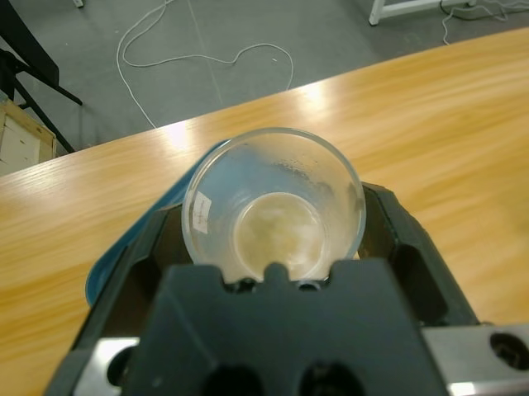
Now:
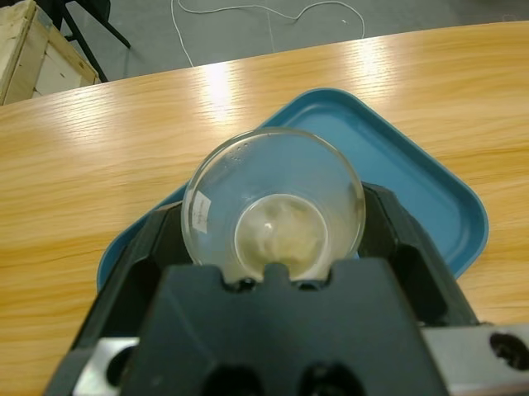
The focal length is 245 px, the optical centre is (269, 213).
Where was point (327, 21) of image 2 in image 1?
[261, 61]
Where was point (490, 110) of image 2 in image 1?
[339, 136]
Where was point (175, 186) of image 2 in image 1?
[135, 220]
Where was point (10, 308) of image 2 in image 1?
[18, 331]
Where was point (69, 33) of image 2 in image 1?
[23, 101]
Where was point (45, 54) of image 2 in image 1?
[5, 125]
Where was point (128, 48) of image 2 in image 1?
[80, 105]
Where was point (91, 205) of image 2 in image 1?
[73, 244]
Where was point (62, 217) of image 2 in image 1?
[51, 257]
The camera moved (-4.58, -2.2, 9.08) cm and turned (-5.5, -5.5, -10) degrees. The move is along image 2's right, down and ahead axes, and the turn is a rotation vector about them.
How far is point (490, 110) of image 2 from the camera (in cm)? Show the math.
Match in image 1: (339, 136)
Lens distortion: small
Corrected for the turn = (339, 136) rotated by (5.5, 5.5, 10) degrees = (384, 123)
Disparity in x = 384 − 490 = -106 px
Pixels from centre = 384 − 269 = 115 px
Depth = (focal length × move right − pixels from centre × move ahead) / disparity = (245 × (-4.58) − 115 × 9.08) / (-106) = (-1122.1 − 1044.2) / (-106) = -2166.3 / (-106) = 20.4 cm
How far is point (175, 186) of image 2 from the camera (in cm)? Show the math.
Match in image 1: (135, 220)
Lens distortion: small
Corrected for the turn = (135, 220) rotated by (5.5, 5.5, 10) degrees = (166, 176)
Disparity in y = 176 − 186 = -10 px
Pixels from centre = 176 − 213 = -37 px
Depth = (focal length × move down − pixels from centre × move ahead) / disparity = (245 × (-2.2) − (-37) × 9.08) / (-10) = (-539 − (-335.96)) / (-10) = -203.04 / (-10) = 20.3 cm
